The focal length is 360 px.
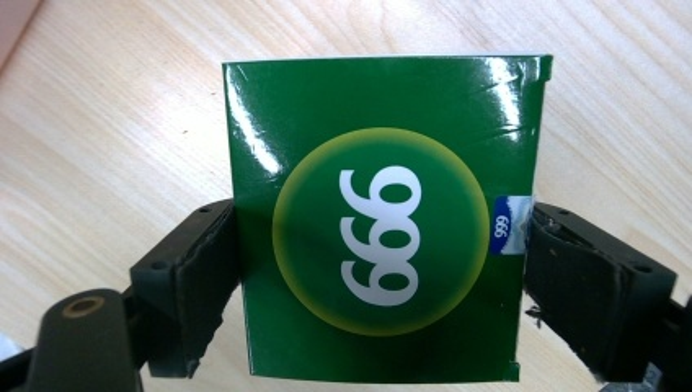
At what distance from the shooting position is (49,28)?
0.15m

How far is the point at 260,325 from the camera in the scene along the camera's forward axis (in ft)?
0.30

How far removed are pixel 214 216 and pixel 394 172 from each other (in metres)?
0.04

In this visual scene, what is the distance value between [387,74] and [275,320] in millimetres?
67

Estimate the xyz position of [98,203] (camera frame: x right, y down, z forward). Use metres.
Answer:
(-0.120, 0.004, 0.171)

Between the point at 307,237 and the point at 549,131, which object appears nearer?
the point at 307,237

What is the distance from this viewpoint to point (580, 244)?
71 millimetres

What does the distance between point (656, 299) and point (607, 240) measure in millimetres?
14

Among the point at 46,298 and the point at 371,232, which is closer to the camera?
the point at 371,232

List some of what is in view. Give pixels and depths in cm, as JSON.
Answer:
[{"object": "carton", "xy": [376, 221], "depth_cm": 8.5}]

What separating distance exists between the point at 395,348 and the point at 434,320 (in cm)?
1.3

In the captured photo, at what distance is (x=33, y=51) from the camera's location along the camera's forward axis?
0.510 feet

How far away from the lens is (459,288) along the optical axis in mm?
87

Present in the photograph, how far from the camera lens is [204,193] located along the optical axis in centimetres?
16.8

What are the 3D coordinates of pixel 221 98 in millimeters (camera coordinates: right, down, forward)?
(-55, -43, 157)

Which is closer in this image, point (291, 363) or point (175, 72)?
point (291, 363)

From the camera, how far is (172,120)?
0.16 m

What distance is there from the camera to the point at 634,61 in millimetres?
148
